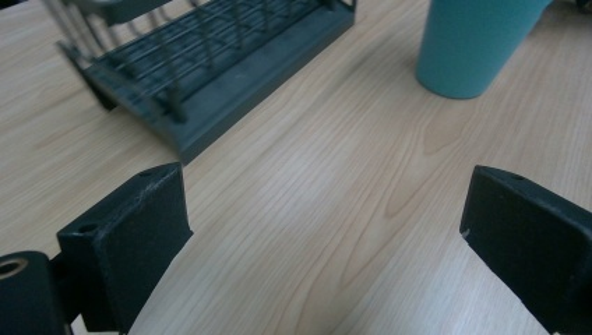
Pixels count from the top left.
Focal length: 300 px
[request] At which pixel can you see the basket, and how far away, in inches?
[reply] x=211, y=63, 8.8 inches
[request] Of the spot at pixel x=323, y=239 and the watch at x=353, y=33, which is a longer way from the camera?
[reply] I don't see the watch anywhere in the frame.
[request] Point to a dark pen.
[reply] This photo doesn't show any dark pen.
